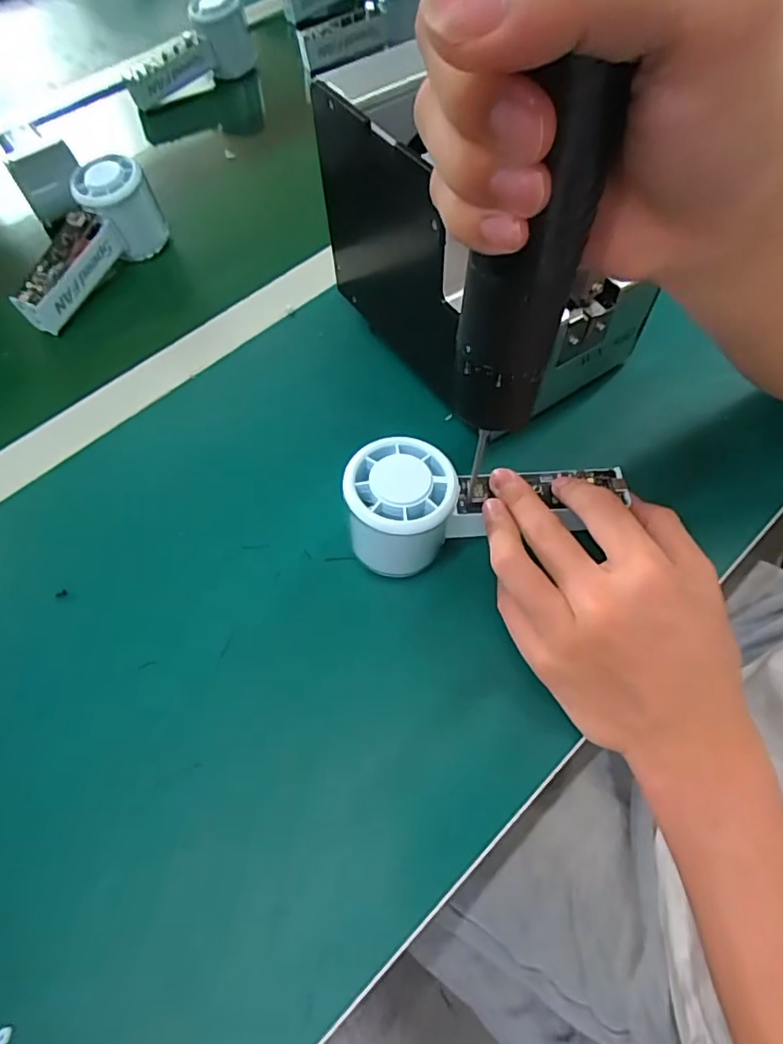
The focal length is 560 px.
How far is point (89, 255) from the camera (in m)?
0.440
